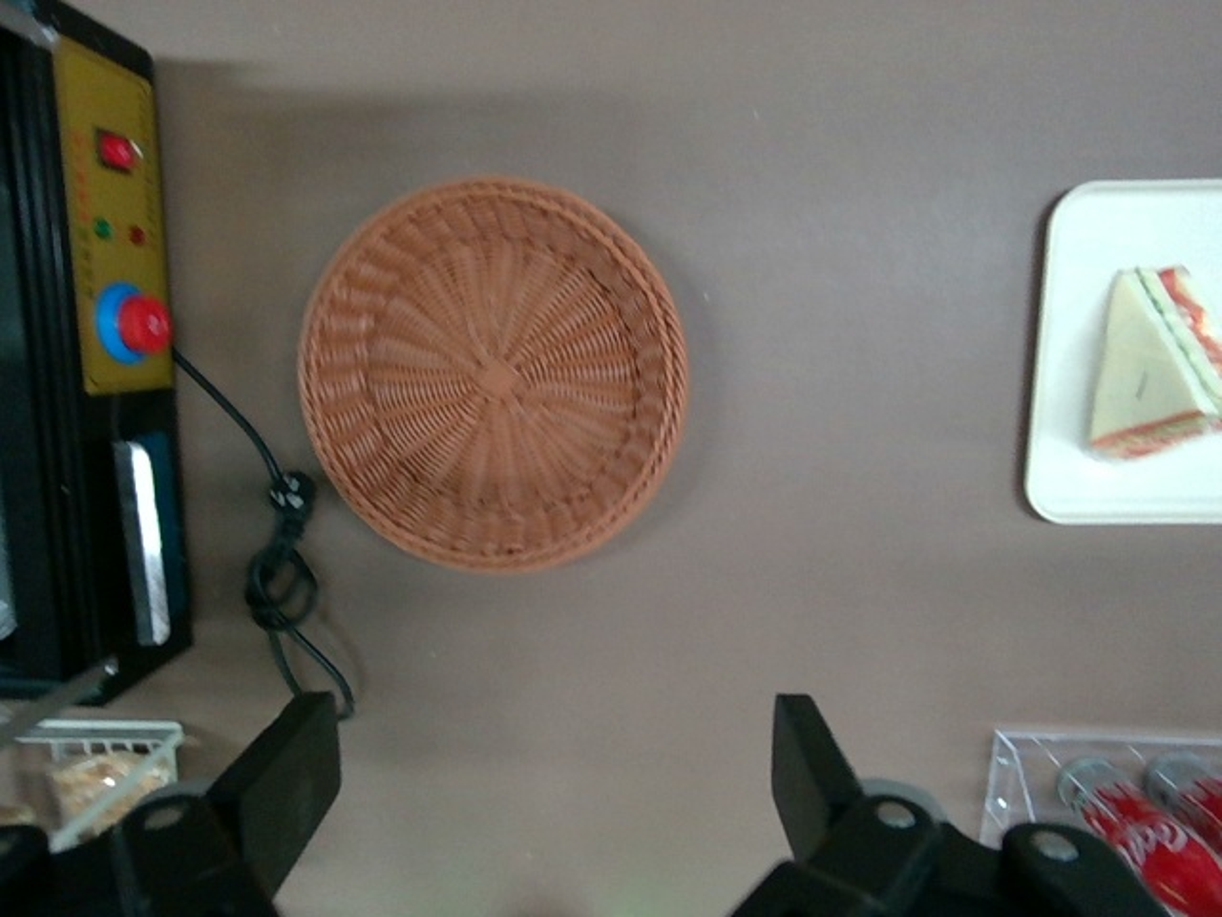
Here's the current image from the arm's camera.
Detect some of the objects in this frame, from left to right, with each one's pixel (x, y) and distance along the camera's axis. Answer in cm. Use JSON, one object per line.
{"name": "white plastic basket", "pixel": [157, 742], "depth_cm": 65.6}
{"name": "round wicker basket", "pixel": [493, 373], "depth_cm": 58.8}
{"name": "white rectangular plate", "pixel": [1098, 230], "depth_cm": 56.8}
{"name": "sandwich", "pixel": [1158, 388], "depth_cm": 52.7}
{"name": "red soda can", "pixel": [1175, 864], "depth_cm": 52.2}

